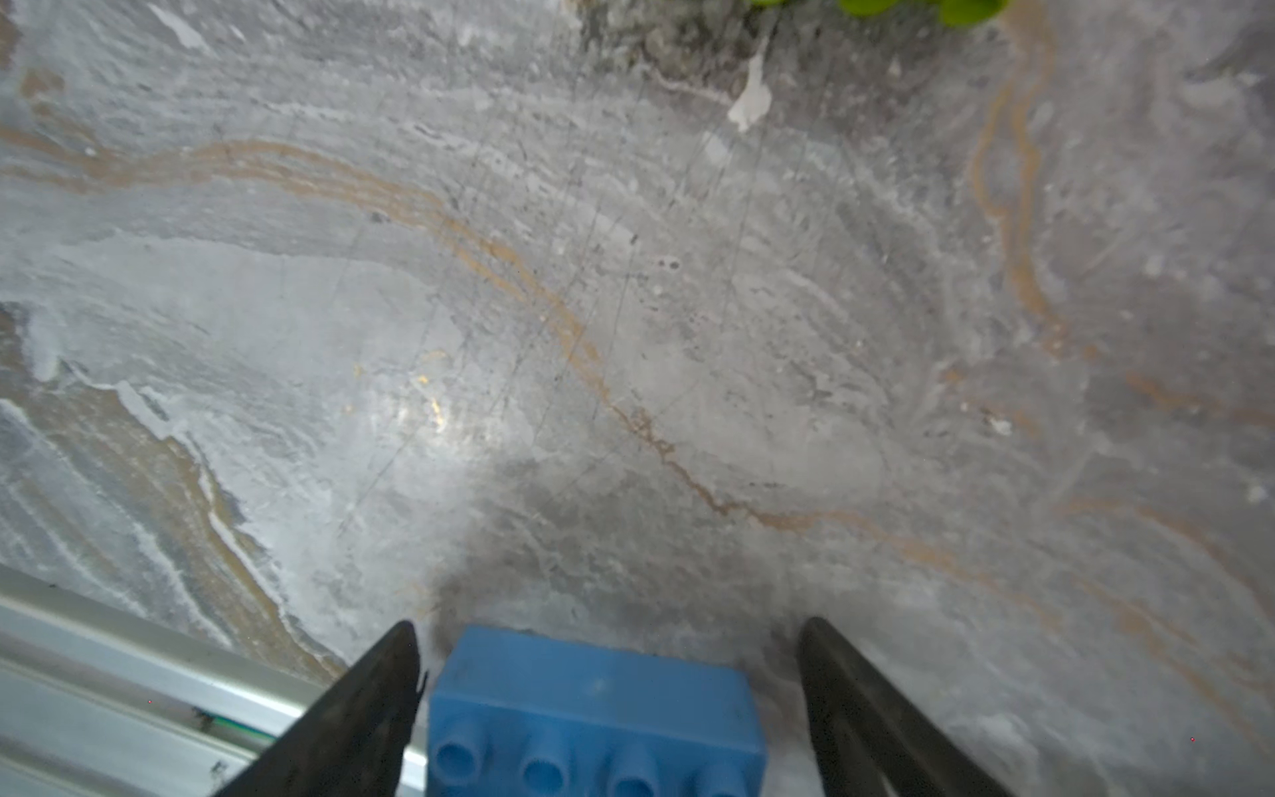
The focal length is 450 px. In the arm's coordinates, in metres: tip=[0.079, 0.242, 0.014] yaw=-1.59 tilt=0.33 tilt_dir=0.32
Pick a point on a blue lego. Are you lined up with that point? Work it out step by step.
Blue lego: pixel (551, 718)
Spot straight below the gripper: (601, 644)
Gap right in the image ≈ -0.007 m
Gap up in the image ≈ -0.004 m
Image right, in the arm's axes = (cos(yaw), sin(yaw)) = (cos(-1.59), sin(-1.59)) = (-0.019, -1.000)
Image up, in the arm's axes = (-sin(yaw), cos(yaw)) = (1.000, -0.019)
Move = gap right · image right + gap up · image up = -0.007 · (-0.019, -1.000) + (-0.004) · (1.000, -0.019) = (-0.004, 0.007) m
Goal = tip + move = (0.079, 0.242) + (-0.004, 0.007) = (0.075, 0.249) m
Length of the move = √((-0.004)² + 0.007²) = 0.008 m
Lined up (within 0.02 m)? 0.008 < 0.02, so yes
